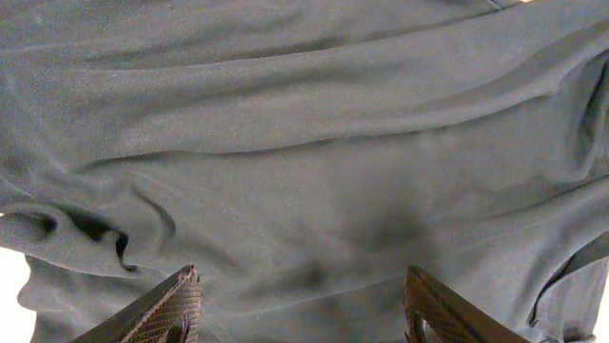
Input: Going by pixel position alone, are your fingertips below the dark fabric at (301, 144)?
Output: yes
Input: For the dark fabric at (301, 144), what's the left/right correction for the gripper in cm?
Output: left 0.3 cm
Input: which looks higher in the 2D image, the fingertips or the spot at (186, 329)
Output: the fingertips
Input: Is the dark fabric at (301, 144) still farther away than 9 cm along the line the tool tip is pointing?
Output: yes
